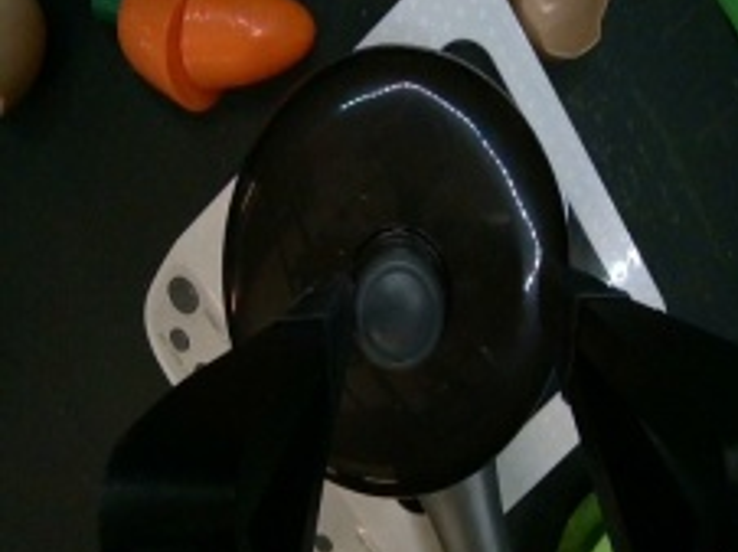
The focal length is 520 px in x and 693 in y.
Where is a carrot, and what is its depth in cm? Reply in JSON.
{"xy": [240, 31], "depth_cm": 20.9}
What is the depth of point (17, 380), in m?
0.247
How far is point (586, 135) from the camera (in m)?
0.250
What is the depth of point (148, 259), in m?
0.245
